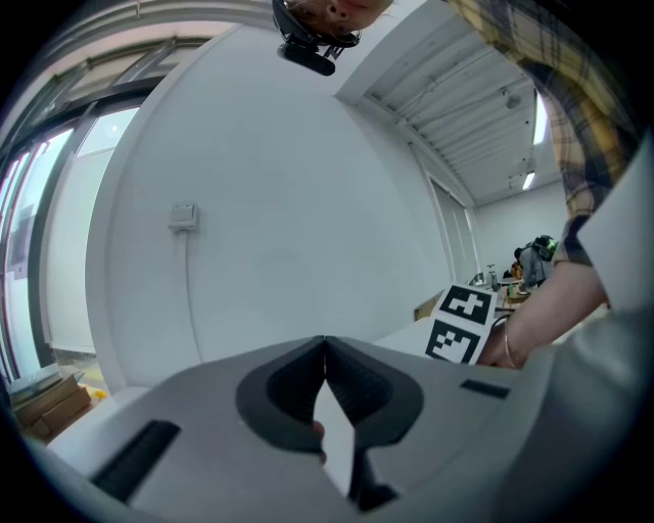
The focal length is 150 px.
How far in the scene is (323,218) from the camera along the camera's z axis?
2.069 feet

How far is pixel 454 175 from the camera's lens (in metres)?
2.366

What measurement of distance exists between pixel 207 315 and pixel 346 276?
1.702 ft

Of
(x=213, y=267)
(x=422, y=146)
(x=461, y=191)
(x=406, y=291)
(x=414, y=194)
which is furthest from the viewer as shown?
(x=461, y=191)

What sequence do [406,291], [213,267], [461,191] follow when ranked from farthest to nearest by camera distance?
1. [461,191]
2. [406,291]
3. [213,267]

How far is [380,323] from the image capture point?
70.6 cm

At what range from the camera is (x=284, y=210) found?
1.792ft

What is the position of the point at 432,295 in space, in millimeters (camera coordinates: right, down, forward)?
(859, 282, 1064)

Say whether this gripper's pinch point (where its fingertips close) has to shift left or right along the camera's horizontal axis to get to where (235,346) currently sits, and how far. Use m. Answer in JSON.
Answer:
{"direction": "left", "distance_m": 0.276}

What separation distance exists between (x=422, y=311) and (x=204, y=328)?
1171mm

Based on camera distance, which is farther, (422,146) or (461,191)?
(461,191)

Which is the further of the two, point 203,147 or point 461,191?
point 461,191

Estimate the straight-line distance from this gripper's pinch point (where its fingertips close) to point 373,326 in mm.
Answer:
662

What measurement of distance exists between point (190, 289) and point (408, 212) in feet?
4.273

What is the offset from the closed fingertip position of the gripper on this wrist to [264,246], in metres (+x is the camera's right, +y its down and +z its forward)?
(-0.210, -0.099, 0.380)

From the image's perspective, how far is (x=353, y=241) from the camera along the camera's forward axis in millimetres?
695

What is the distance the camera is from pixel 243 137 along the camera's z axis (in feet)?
1.626

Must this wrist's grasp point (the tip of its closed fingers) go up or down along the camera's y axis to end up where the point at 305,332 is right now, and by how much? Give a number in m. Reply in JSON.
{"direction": "down", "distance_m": 0.197}

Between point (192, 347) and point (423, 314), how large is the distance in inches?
48.00

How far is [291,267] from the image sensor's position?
526 millimetres

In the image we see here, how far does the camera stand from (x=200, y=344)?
34.0cm

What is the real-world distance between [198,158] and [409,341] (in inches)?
38.66

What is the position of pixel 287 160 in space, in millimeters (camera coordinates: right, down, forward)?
(-160, -430, 586)

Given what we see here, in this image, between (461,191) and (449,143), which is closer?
(449,143)

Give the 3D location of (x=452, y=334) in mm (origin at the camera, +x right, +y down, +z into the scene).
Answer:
(132, 77, 123)

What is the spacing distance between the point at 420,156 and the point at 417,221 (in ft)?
3.914

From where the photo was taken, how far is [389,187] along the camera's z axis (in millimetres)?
970
